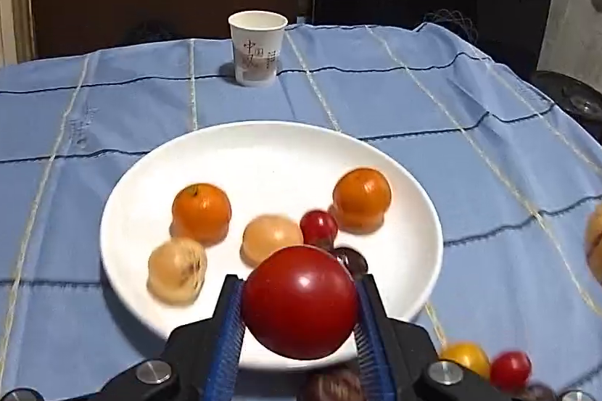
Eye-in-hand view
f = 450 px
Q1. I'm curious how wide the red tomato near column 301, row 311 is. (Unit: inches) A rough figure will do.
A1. About 1 inch

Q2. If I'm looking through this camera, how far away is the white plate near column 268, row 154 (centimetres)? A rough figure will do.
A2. About 42 centimetres

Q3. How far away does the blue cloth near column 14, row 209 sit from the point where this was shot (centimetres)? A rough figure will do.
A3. About 35 centimetres

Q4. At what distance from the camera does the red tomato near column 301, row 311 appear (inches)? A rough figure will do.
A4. About 4 inches

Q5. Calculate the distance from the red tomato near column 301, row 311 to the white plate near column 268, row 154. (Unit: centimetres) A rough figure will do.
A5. About 33 centimetres

